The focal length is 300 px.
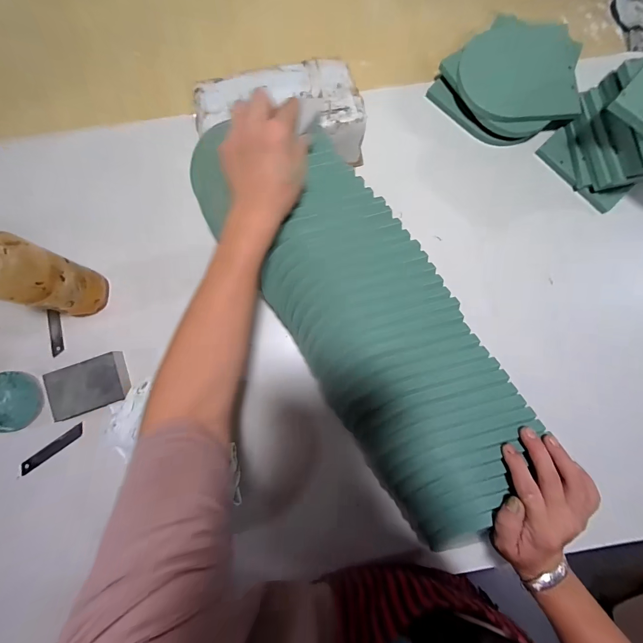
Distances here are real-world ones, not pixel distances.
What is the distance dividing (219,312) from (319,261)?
0.130 m

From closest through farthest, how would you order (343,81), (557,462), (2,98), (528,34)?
(557,462)
(343,81)
(528,34)
(2,98)

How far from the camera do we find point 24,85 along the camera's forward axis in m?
0.601

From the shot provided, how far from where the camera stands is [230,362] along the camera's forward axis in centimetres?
28.5

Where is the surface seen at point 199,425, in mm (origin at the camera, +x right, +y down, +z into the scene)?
(-103, 88, 254)

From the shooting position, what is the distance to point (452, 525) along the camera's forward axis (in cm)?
34.8

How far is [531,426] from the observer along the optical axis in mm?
332

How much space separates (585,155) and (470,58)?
0.230m

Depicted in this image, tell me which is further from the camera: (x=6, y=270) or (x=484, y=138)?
(x=484, y=138)

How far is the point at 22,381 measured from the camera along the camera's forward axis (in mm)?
436

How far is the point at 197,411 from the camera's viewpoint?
257 millimetres

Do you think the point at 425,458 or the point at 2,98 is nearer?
the point at 425,458

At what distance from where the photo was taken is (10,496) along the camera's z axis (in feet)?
1.413

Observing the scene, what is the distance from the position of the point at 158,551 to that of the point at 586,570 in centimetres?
178.0

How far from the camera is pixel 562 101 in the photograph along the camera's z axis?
458 millimetres

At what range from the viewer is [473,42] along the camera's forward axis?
17.89 inches

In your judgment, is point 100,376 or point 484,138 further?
point 484,138

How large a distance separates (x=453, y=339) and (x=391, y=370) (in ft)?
0.258

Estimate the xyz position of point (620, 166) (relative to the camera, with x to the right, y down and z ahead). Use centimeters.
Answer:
(42.6, -22.0, 43.1)

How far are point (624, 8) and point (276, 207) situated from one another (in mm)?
729

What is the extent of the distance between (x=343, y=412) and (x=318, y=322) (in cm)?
11.4

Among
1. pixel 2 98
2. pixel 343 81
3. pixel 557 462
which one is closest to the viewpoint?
pixel 557 462

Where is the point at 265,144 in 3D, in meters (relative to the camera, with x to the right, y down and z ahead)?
(-0.052, -0.164, 0.280)
